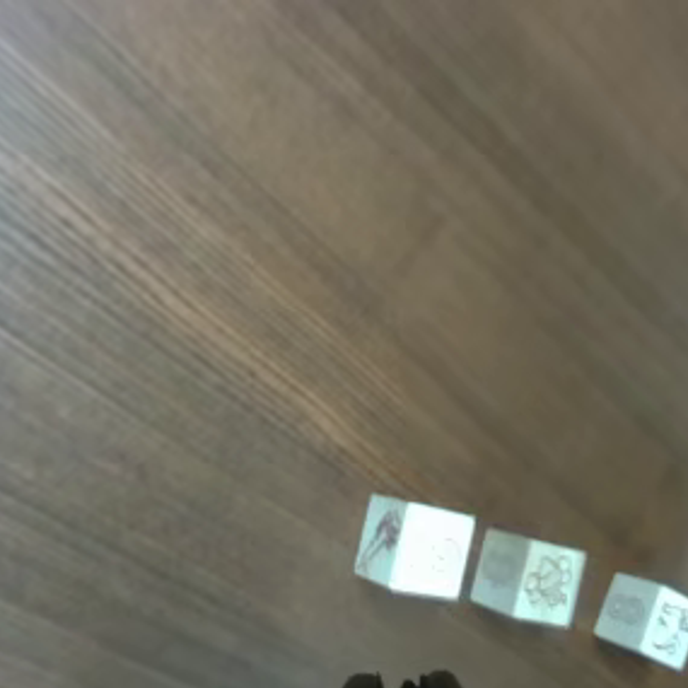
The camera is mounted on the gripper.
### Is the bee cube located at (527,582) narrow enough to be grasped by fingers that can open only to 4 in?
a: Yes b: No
a

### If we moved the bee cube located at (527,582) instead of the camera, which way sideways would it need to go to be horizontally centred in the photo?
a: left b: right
a

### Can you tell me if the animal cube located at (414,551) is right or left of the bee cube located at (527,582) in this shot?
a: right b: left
b

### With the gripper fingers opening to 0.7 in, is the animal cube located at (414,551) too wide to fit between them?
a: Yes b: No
a

